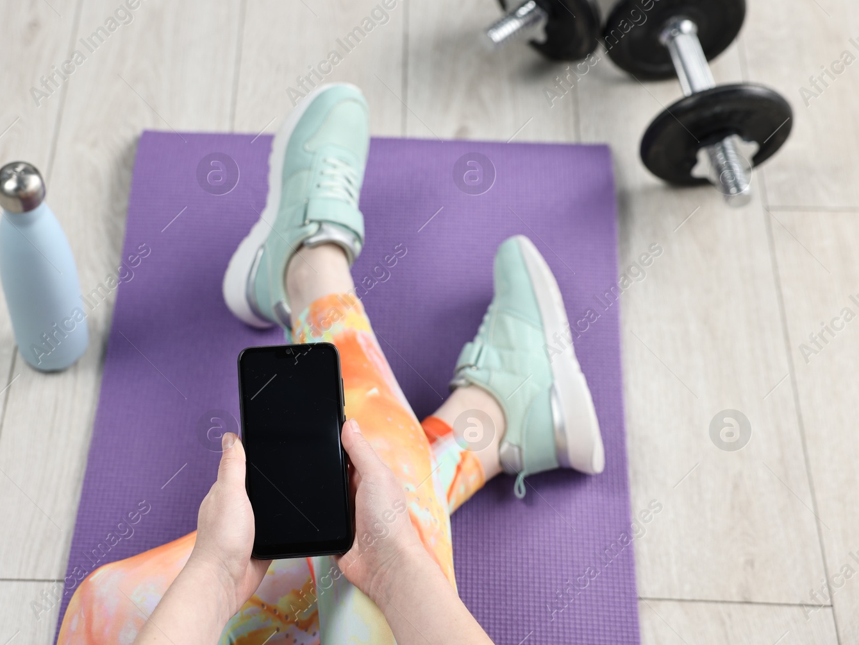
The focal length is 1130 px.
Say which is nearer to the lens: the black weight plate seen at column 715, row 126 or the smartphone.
the smartphone
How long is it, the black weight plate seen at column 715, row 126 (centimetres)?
16 centimeters
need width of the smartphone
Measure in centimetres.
8 centimeters
